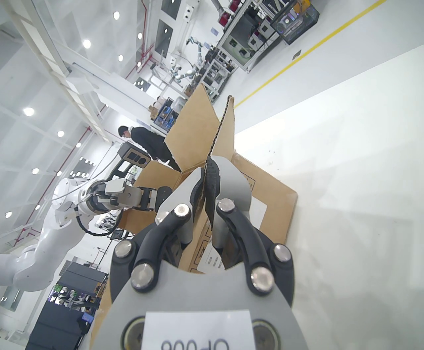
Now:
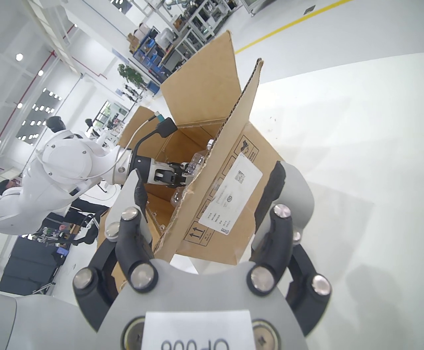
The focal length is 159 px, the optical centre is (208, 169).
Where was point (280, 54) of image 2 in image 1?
[277, 96]
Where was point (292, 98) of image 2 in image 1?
[279, 123]
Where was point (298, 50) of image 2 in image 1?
[293, 88]
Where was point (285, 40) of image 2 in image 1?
[279, 83]
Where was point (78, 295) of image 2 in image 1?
on the gripper
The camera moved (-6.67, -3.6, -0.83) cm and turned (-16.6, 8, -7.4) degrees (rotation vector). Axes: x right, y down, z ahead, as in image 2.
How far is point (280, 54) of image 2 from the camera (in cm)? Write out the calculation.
Same point in image 1: (277, 96)
Lens distortion: too large to triangulate
Estimated depth ~ 168.7 cm
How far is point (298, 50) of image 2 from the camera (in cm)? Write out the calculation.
Same point in image 1: (293, 88)
Lens distortion: too large to triangulate
Estimated depth ~ 150.1 cm
